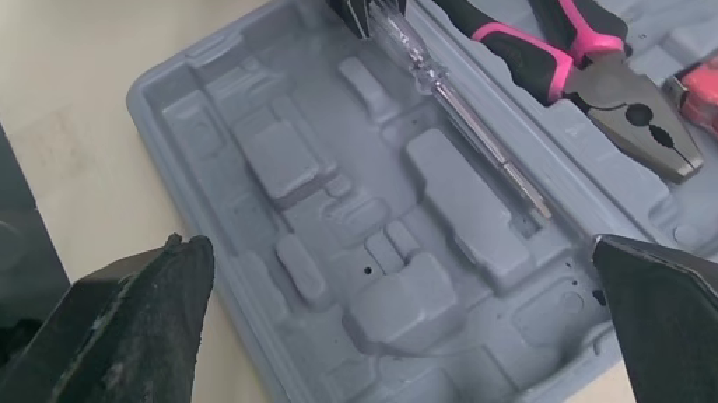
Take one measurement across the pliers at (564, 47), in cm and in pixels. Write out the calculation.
True size: about 4.6 cm
Edge pixels: (524, 88), (604, 8)
Size in the image = sqrt((604 - 524)^2 + (88 - 8)^2) = 113 px
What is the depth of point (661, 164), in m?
0.190
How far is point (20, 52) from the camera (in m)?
0.283
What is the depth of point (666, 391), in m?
0.076
